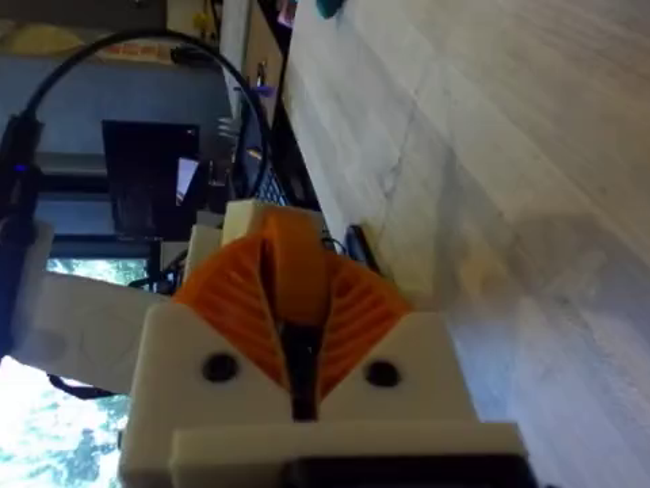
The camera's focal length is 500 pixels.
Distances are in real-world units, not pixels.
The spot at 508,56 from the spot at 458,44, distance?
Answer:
Around 0.058 metres
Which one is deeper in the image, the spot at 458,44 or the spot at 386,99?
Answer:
The spot at 386,99
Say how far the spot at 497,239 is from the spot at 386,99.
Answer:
Around 0.199 metres
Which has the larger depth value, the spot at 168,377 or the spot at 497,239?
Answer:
The spot at 497,239
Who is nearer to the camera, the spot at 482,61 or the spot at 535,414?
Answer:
The spot at 535,414
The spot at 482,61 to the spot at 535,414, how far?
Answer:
Around 0.209 metres
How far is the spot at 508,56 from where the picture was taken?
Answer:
Around 0.292 metres
